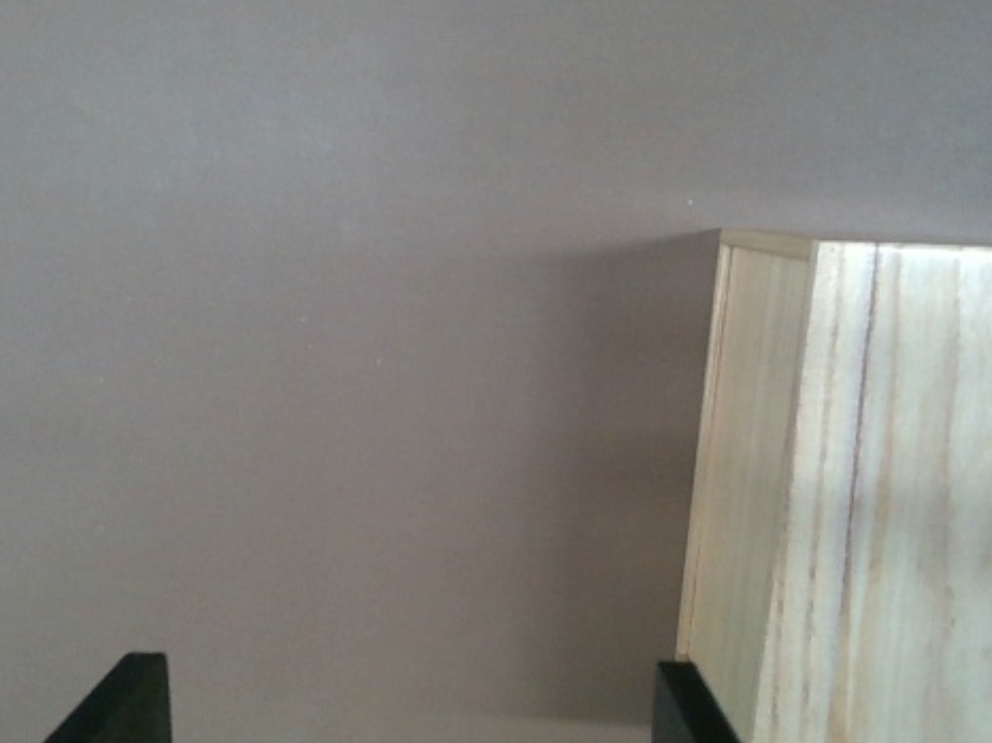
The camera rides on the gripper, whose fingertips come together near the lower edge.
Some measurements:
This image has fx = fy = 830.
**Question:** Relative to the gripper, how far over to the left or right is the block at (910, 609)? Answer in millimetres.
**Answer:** For the block at (910, 609): 244 mm right.

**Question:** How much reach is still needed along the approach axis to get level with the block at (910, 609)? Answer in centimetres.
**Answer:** About 26.1 cm along the axis.

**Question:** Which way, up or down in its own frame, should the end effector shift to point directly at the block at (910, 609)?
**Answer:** Move the gripper down.

